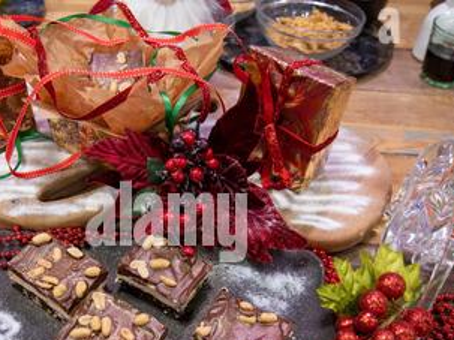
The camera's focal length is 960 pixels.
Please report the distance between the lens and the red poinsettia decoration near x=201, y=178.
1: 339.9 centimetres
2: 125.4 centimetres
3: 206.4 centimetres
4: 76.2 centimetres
4
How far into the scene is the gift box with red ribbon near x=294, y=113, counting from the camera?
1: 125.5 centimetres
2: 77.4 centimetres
2
